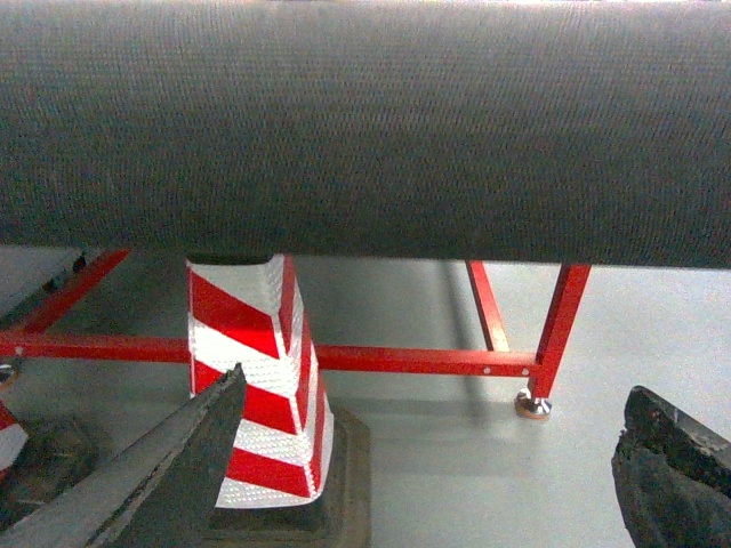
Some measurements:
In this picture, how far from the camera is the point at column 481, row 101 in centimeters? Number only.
12.2
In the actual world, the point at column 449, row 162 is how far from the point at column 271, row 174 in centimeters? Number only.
5.0
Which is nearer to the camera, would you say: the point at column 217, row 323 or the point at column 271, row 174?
point at column 271, row 174
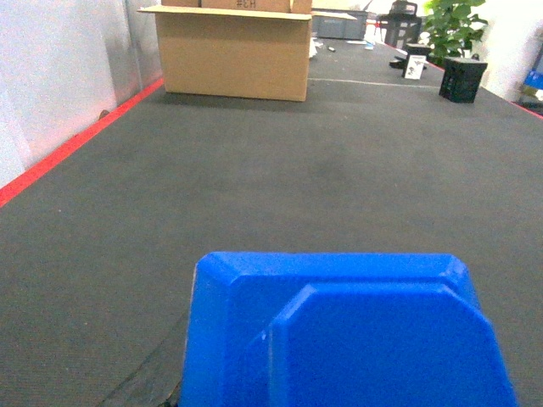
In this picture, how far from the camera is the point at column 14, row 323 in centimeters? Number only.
35.2
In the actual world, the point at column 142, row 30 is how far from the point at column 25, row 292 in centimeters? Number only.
105.2
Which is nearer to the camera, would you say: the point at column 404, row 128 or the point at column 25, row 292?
point at column 25, row 292
